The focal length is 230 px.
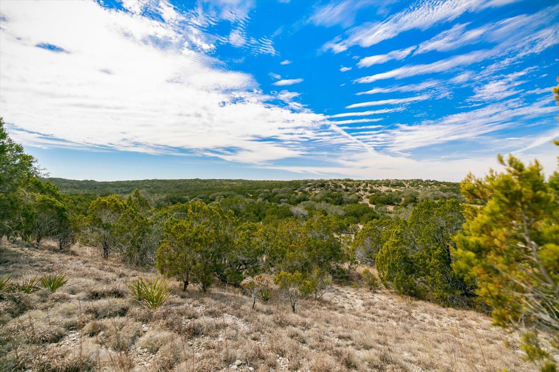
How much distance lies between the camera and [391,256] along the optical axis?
41.2 feet

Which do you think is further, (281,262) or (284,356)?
(281,262)

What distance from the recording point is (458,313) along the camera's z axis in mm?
10023

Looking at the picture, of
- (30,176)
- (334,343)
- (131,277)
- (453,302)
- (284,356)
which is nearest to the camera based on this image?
(284,356)

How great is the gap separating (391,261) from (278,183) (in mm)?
63389

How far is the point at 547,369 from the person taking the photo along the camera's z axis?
7.56ft

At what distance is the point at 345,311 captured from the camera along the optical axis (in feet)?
33.3

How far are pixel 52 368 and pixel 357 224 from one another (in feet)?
87.7

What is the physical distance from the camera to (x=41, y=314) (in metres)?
4.84

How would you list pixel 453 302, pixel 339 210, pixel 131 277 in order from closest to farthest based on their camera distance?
pixel 131 277 < pixel 453 302 < pixel 339 210

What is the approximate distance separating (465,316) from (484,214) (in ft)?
33.3

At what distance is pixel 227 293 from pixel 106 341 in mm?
5269

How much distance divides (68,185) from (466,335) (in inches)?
3740

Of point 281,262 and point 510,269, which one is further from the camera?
point 281,262

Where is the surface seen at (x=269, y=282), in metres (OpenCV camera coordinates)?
(-0.54, 5.26, 12.27)

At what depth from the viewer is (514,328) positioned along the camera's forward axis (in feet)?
8.96

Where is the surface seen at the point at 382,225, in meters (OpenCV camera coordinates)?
(7.76, 3.01, 17.09)

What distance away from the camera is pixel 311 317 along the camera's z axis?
806 cm

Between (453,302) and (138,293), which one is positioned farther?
(453,302)

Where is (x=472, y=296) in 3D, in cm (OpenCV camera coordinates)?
(941, 541, 1103)

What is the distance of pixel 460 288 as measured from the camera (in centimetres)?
1116

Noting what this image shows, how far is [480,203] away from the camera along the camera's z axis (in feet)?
13.2

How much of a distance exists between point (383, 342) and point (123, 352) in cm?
630
